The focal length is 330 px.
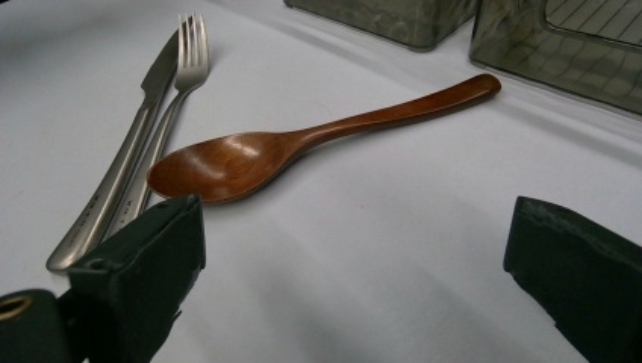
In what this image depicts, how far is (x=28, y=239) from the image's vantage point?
166 millimetres

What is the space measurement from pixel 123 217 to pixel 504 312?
166mm

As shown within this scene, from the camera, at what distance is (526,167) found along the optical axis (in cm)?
14.1

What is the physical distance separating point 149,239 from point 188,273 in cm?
1.8

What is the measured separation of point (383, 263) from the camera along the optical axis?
12.6 centimetres

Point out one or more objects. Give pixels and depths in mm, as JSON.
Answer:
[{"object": "brown wooden spoon", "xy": [303, 148], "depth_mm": 160}, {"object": "steel fork", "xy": [177, 83], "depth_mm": 226}]

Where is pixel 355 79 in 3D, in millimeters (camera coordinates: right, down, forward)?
(21, -62, 199)

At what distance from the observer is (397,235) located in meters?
0.132

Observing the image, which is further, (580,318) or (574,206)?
(574,206)

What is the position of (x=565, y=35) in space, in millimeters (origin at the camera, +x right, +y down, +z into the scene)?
(113, -67, 149)

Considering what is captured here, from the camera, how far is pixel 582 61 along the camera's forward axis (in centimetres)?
15.1

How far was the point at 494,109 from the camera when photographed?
0.165 metres

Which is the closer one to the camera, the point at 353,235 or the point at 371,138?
the point at 353,235

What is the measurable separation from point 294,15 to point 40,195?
0.697 ft

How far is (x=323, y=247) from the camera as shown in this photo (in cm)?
13.5

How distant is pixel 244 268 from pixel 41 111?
0.222 metres

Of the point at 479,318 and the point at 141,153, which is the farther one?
the point at 141,153

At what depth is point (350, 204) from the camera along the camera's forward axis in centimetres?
14.5
